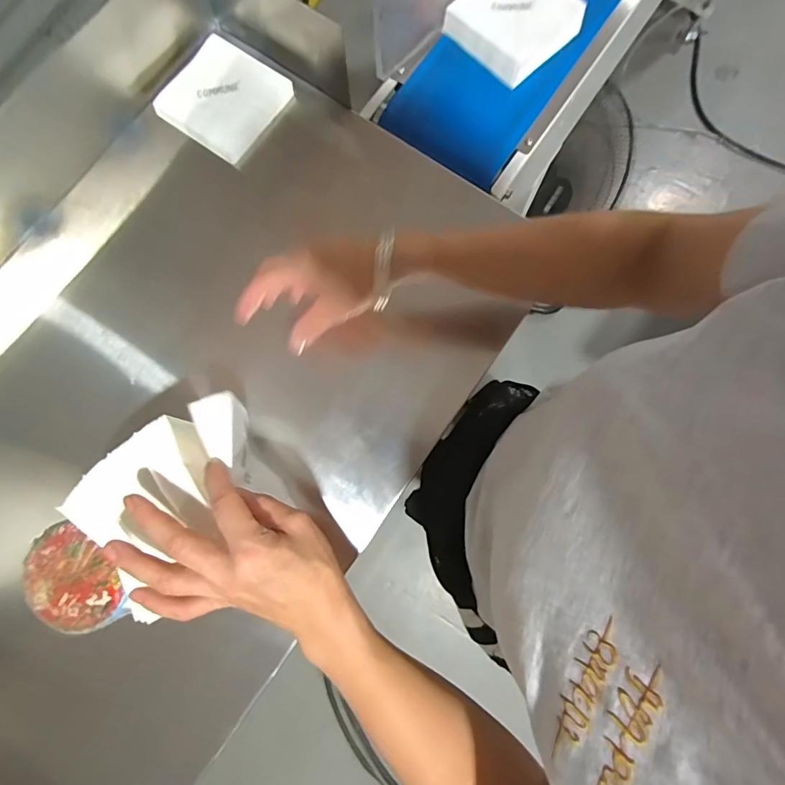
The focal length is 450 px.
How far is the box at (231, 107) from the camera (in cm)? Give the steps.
Edges: (180, 70), (267, 128)
True size ≈ 12.1 cm
Size in pixels = √((267 - 180)² + (128 - 70)²) = 105 px
Depth = focal length × true size / size in pixels = 450 × 12.1 / 105 = 51.9 cm
